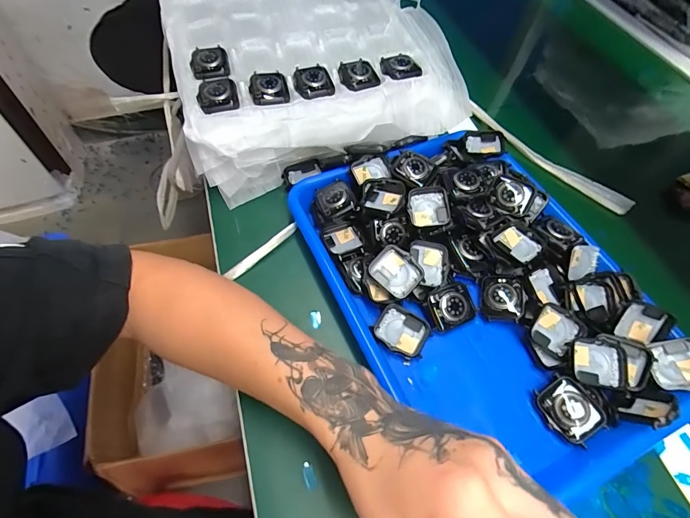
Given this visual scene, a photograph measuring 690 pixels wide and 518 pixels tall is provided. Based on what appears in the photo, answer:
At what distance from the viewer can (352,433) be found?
0.678 feet

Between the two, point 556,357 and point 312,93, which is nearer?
point 556,357

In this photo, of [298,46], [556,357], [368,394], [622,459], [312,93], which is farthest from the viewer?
[298,46]

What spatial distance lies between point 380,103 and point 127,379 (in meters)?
0.88

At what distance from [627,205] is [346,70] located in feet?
1.12

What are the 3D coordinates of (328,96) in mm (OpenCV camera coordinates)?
(-17, -165, 384)

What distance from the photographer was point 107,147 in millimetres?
1452

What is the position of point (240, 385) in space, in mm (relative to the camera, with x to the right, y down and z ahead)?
(-72, 87, 263)

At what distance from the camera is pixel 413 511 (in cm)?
17.0

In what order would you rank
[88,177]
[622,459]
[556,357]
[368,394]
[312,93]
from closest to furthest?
[368,394] → [622,459] → [556,357] → [312,93] → [88,177]

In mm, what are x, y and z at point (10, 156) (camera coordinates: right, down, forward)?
(-973, -298, 1094)

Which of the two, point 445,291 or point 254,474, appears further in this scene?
point 445,291

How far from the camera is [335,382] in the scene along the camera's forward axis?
0.23 meters

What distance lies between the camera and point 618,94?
73.2 centimetres

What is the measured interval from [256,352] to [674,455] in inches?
12.88

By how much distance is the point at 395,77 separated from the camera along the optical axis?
0.40 m

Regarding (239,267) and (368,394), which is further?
(239,267)

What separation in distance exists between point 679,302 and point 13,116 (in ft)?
5.83

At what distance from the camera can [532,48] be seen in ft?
2.86

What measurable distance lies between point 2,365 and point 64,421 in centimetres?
56.7

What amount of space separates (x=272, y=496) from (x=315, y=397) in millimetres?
107

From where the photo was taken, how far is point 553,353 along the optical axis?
12.72 inches

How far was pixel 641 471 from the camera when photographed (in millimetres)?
290
